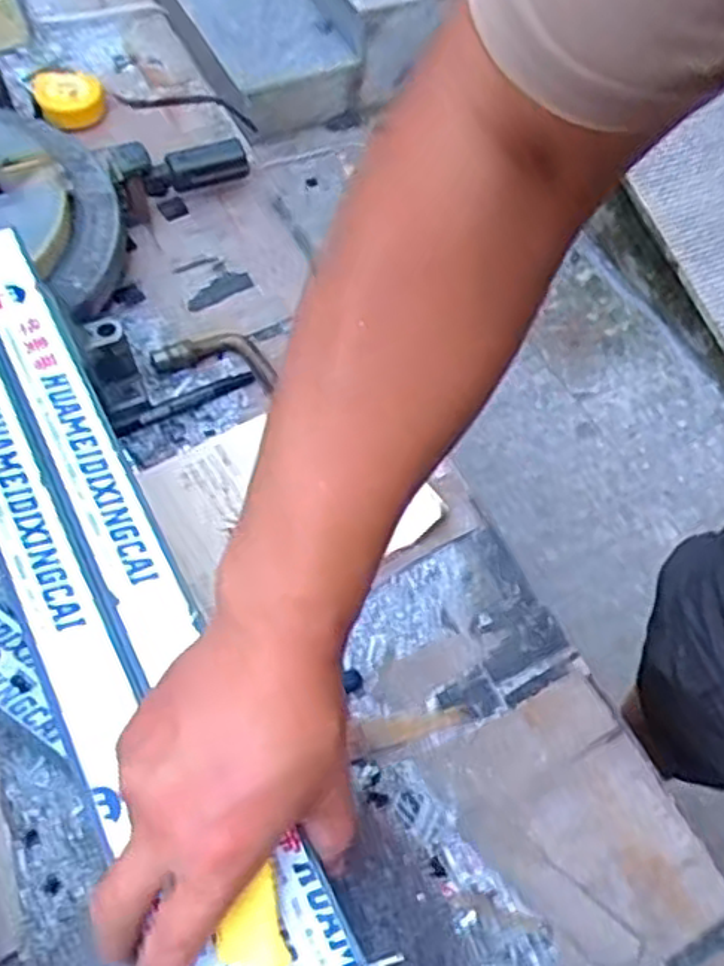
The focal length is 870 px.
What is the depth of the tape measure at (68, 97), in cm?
95.1
